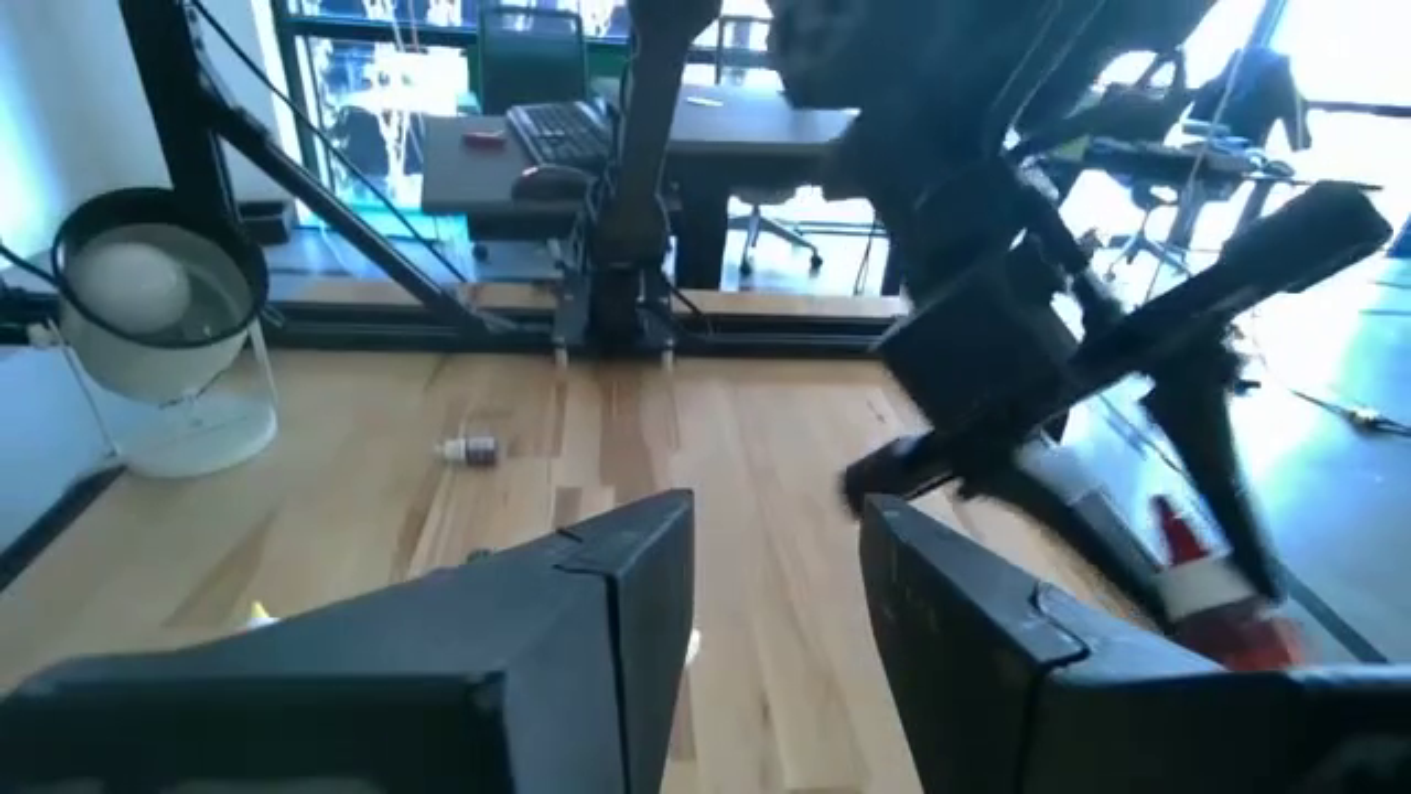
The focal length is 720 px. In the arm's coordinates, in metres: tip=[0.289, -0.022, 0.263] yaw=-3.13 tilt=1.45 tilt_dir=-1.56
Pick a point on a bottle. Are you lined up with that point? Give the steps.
Bottle: at (1226, 625)
Where the gripper would land if lowered vertically: below the image
Offset right in the image ≈ 0.149 m
Offset up in the image ≈ 0.071 m
Image right, in the arm's axes = (cos(yaw), sin(yaw)) = (cos(-3.13), sin(-3.13)) = (-1.000, -0.012)
Image up, in the arm's axes = (-sin(yaw), cos(yaw)) = (0.012, -1.000)
Move = offset right × image right + offset up × image up = 0.149 × (-1.000, -0.012) + 0.071 × (0.012, -1.000) = (-0.148, -0.073) m
Goal = tip + move = (0.289, -0.022) + (-0.148, -0.073) = (0.141, -0.095) m
Length of the move = √((-0.148)² + (-0.073)²) = 0.165 m
Lined up (within 0.02 m)? 0.165 ≥ 0.02, so no
